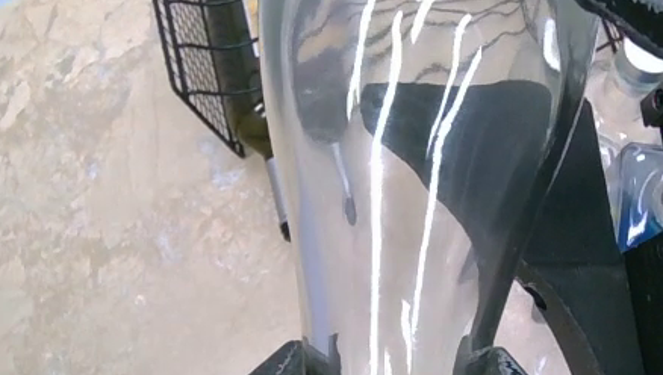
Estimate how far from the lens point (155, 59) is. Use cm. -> About 67.0 centimetres.
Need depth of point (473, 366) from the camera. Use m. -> About 0.136 metres.
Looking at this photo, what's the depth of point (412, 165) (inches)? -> About 5.5 inches.
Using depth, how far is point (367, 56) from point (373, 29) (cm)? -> About 0.6 centimetres.
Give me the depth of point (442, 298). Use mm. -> About 139 millimetres.
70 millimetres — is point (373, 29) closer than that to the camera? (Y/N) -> N.
